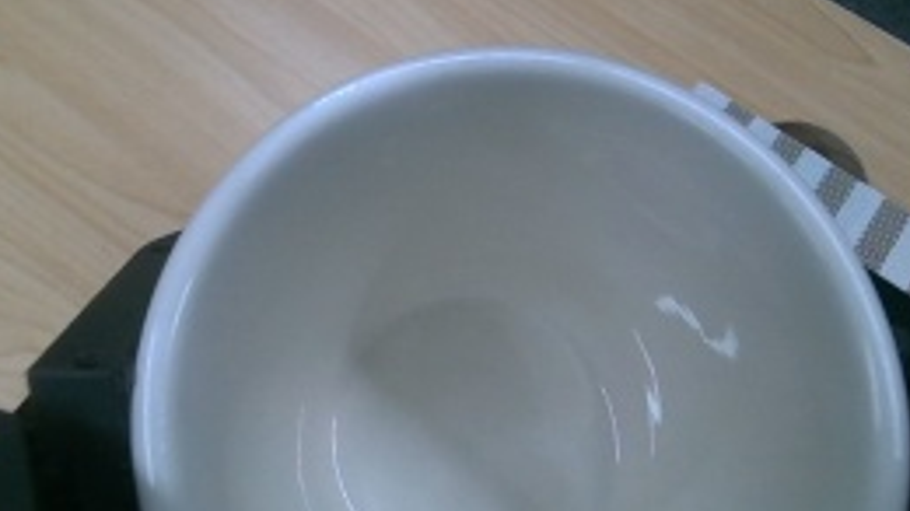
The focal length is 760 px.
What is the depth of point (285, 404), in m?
0.085
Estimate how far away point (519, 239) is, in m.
0.089
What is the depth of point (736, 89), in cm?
30.6
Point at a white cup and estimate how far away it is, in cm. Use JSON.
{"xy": [523, 400], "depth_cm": 9.2}
